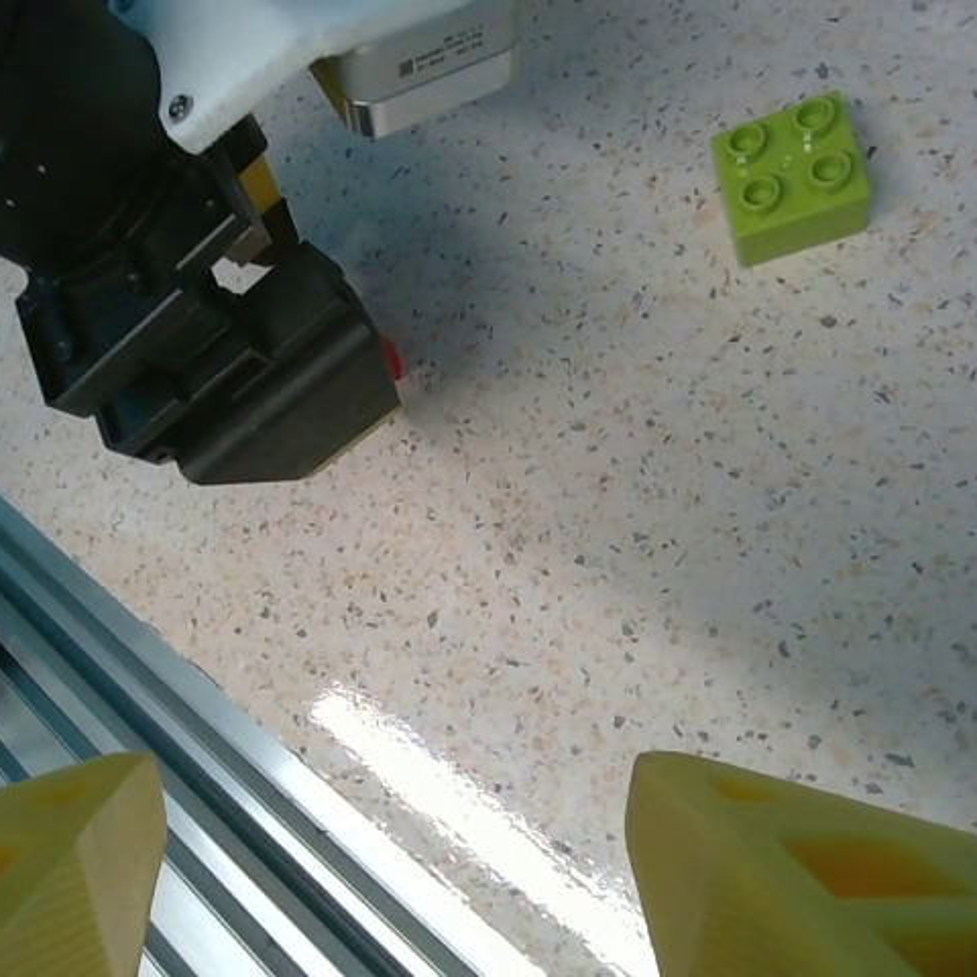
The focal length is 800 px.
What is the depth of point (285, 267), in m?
0.181
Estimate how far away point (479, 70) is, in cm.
17.3
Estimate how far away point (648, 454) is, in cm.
22.4
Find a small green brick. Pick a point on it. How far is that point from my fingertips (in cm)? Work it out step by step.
Where the fingertips would meet: pixel (393, 792), depth ≈ 9.3 cm
Small green brick: pixel (796, 188), depth ≈ 20.0 cm
Ahead = object depth − fingertip depth = 20.0 − 9.3 = 10.7 cm
Right of the fingertips ≈ 10.4 cm
Down from the fingertips ≈ -11.3 cm
Straight-line distance = √(ahead² + right² + down²) = √(10.7² + 10.4² + (-11.3)²) = 18.7 cm
